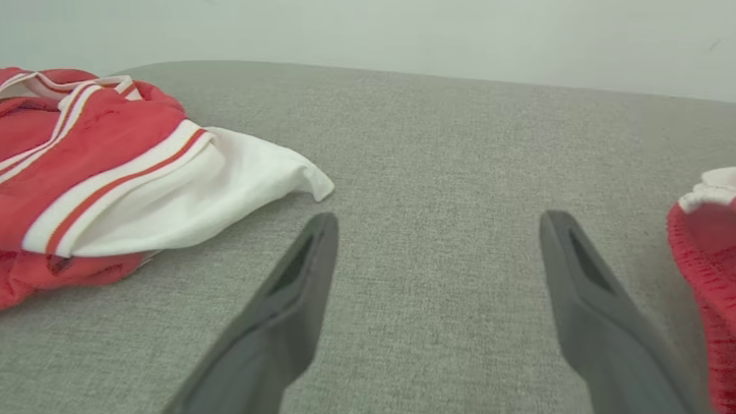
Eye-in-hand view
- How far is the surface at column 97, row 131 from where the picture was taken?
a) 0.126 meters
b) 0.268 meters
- b) 0.268 meters
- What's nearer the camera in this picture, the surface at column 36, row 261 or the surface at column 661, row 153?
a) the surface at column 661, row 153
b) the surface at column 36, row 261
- b) the surface at column 36, row 261
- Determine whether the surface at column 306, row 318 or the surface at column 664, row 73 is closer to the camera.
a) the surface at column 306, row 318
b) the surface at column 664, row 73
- a) the surface at column 306, row 318
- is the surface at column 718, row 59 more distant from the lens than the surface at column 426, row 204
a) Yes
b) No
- a) Yes
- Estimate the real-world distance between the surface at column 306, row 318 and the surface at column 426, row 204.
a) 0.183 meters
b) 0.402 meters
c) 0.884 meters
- a) 0.183 meters
